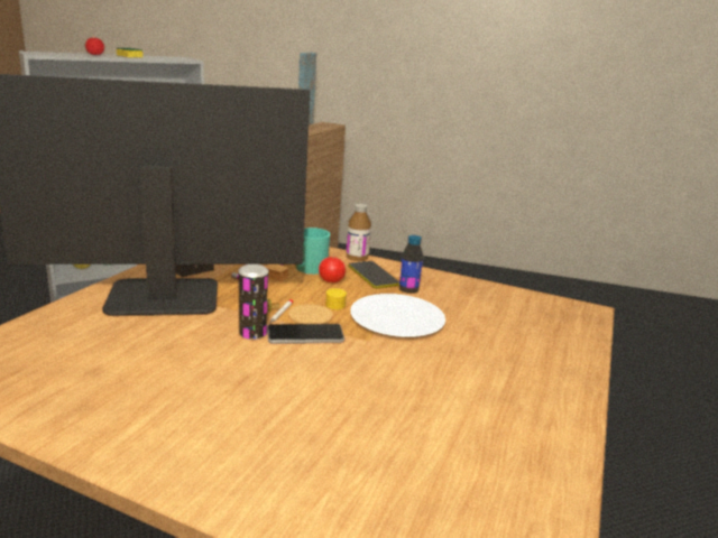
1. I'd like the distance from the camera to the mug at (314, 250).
1.41 metres
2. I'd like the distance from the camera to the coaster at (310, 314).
1.22 metres
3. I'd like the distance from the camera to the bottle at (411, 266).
1.34 metres
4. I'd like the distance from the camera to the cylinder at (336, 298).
1.25 metres
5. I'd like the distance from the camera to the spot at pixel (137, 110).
1.10 metres
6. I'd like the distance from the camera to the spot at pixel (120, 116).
1.09 metres
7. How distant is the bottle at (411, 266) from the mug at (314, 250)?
0.23 metres
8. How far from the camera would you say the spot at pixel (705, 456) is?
2.32 metres
